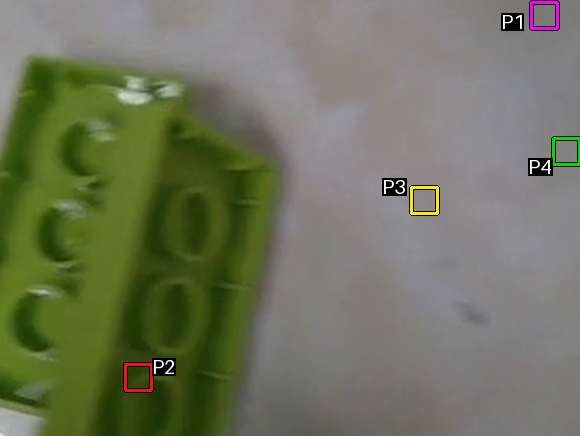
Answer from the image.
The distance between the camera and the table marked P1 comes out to 16cm.
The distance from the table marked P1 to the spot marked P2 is 10cm.
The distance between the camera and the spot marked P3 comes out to 15cm.
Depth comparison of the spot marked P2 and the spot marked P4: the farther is the spot marked P4.
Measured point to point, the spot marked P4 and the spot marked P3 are 3cm apart.
